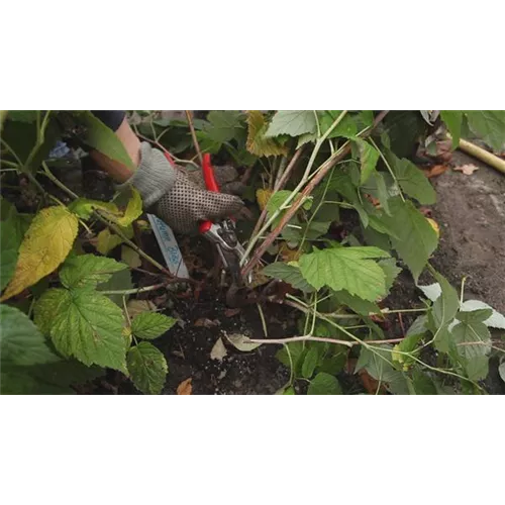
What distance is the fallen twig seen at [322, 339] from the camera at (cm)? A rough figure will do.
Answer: 110 centimetres.
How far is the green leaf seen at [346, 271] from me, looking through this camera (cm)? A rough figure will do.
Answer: 101 centimetres.
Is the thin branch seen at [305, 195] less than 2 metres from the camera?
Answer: Yes.
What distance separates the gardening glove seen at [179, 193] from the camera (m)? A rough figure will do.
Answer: 1.21 metres.
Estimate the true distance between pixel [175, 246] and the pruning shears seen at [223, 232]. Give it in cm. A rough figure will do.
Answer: 12 centimetres.
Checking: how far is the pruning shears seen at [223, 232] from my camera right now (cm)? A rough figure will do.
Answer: 119 centimetres.
